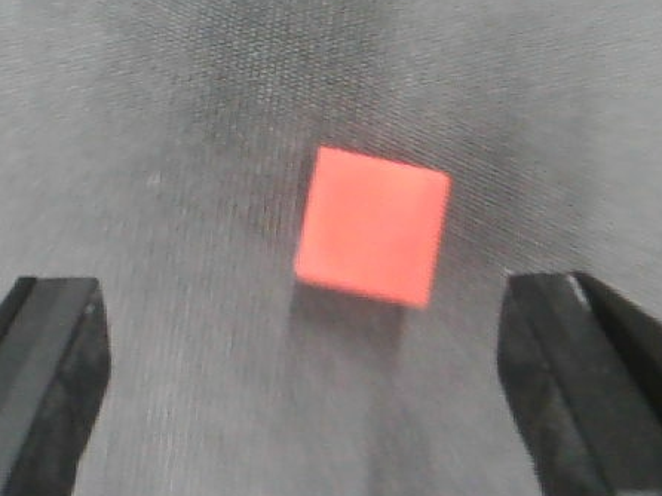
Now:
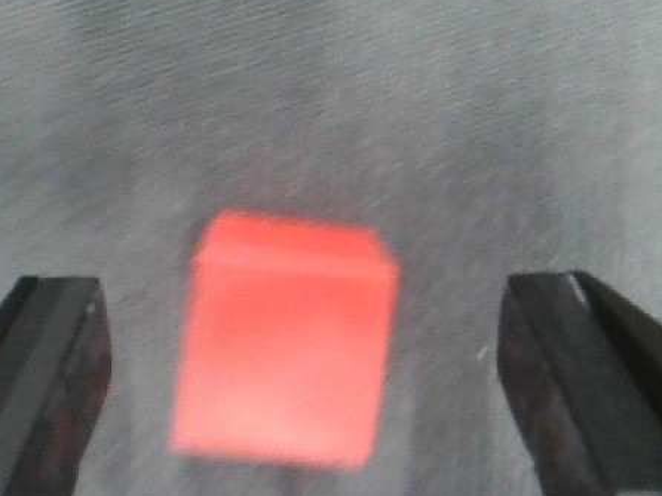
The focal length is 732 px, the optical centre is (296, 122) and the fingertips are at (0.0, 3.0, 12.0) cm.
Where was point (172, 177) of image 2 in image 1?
[296, 124]
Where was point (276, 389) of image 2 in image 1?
[364, 251]
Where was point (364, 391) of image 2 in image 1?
[423, 260]
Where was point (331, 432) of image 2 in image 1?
[399, 284]
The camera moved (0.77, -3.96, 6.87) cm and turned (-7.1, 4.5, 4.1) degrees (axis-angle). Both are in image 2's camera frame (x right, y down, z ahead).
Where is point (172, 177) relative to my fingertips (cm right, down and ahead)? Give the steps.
In image 1: (296, 124)
Lens distortion: small
Without the rotation = (296, 124) rotated by (7.1, -4.5, -4.1) degrees = (235, 35)
Disparity in y = 35 - 177 = -142 px
Pixels from centre = 35 - 122 = -87 px
Depth = (focal length * move down - pixels from centre * move ahead) / disparity = (732 * (-3.96) - (-87) * 6.87) / (-142) = (-2898.72 - (-597.69)) / (-142) = -2301.03 / (-142) = 16.2 cm
Right of the camera = (x - centre x) * depth / focal length = (172 - 296) * 16.2 / 732 = -2.7 cm
Down from the camera = (y - centre y) * depth / focal length = (177 - 122) * 16.2 / 732 = 1.2 cm
Offset = (right, down, depth) - fingertips = (-2.7, 1.2, 16.2) - (0.0, 3.0, 12.0) = (-2.7, -1.8, 4.2) cm
If I closed now, would that point be between the fingertips? no
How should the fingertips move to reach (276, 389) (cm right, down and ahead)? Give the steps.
In image 1: (364, 251)
Lens distortion: small
Without the rotation = (364, 251) rotated by (7.1, -4.5, -4.1) degrees = (311, 156)
Disparity in y = 156 - 389 = -233 px
Pixels from centre = 156 - 122 = 34 px
Depth = (focal length * move down - pixels from centre * move ahead) / disparity = (732 * (-3.96) - 34 * 6.87) / (-233) = (-2898.72 - 233.58) / (-233) = -3132.3 / (-233) = 13.4 cm
Right of the camera = (x - centre x) * depth / focal length = (276 - 296) * 13.4 / 732 = -0.4 cm
Down from the camera = (y - centre y) * depth / focal length = (389 - 122) * 13.4 / 732 = 4.9 cm
Offset = (right, down, depth) - fingertips = (-0.4, 4.9, 13.4) - (0.0, 3.0, 12.0) = (-0.4, 1.9, 1.4) cm
If I closed now, would that point be between the fingertips? no
